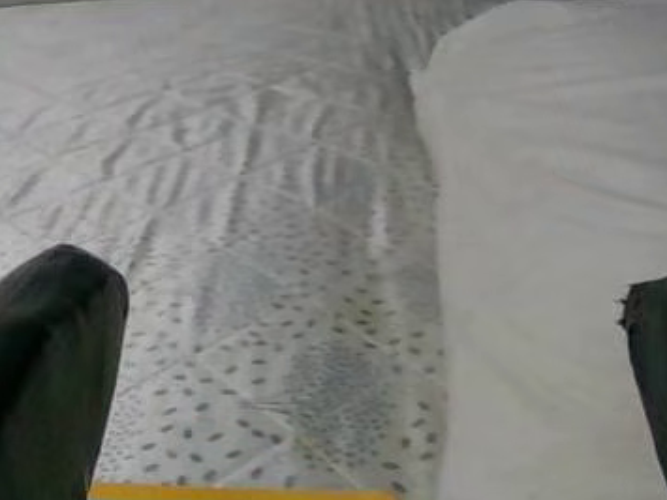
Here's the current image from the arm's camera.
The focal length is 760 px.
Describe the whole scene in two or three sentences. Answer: A wrinkled, pale fabric printed with dark flecks and grey patches covers much of the view, with a plain white cloth-like item lying on the right. Two dark gripper fingers show at the left and right edges, and a yellow strip runs along part of the bottom.
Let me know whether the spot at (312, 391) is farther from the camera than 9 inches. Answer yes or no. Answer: Yes.
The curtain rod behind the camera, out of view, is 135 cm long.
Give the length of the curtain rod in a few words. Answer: 135 cm
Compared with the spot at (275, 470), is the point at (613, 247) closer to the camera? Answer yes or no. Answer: Yes.
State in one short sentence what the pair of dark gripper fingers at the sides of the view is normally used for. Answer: They are used for grasping and holding objects.
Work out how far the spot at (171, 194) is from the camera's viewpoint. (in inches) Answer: The spot at (171, 194) is at a depth of 27.8 inches.
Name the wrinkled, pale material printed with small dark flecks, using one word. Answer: Fabric
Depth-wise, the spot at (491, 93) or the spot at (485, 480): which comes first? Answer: Weighing the spot at (491, 93) against the spot at (485, 480) for camera distance, the nearer is the spot at (485, 480).
